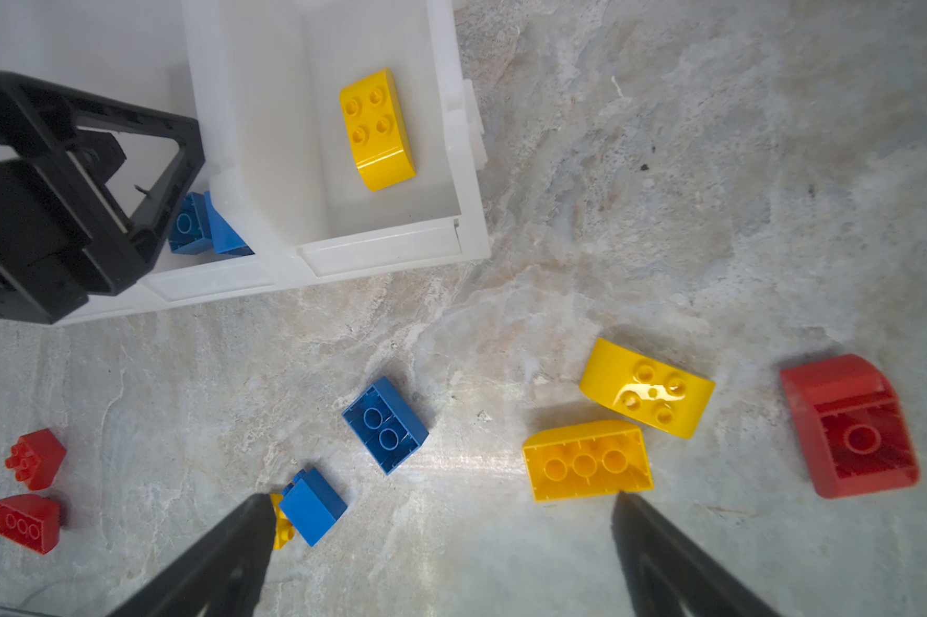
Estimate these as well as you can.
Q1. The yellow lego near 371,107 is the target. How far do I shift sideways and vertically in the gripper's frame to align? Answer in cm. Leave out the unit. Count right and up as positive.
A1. (-4.2, 9.6)

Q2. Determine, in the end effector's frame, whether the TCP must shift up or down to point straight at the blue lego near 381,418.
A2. down

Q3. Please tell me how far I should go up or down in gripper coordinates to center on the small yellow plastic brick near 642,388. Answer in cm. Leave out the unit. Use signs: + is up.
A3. -3.0

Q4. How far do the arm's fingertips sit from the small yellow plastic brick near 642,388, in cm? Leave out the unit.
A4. 14.1

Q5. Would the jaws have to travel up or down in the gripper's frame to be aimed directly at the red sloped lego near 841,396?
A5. down

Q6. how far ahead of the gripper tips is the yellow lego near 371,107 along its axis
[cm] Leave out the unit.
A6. 17.7

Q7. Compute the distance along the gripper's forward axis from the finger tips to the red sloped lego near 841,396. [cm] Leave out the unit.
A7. 6.9

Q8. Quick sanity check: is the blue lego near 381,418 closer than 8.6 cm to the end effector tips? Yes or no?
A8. no

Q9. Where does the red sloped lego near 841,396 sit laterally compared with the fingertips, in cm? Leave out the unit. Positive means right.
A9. 19.0

